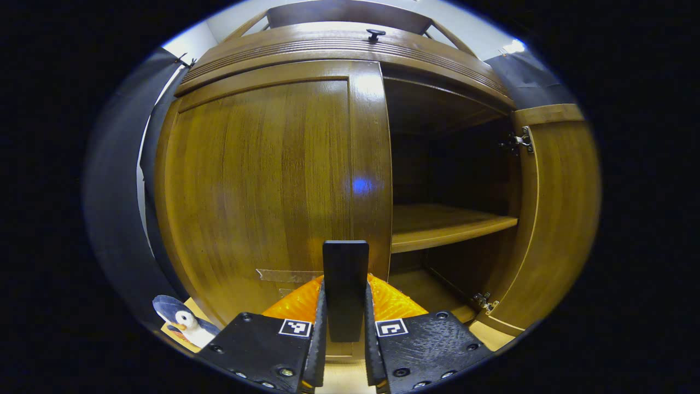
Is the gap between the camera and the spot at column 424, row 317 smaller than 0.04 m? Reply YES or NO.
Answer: NO
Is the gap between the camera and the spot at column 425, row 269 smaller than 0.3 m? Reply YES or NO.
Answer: NO
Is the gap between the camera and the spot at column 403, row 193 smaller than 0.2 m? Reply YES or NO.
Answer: NO
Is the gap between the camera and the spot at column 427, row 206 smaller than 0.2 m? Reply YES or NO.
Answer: NO
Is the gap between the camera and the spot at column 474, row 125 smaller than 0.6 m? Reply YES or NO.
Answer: YES
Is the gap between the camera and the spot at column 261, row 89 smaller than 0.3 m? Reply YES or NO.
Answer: YES
